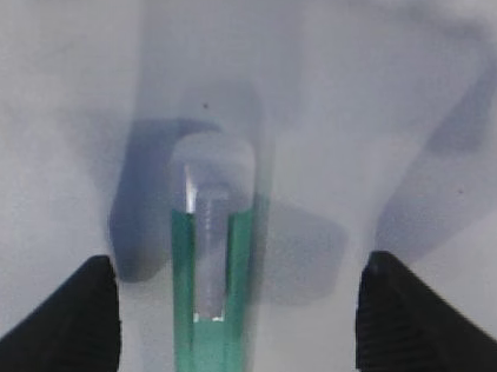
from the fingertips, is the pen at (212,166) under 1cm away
No
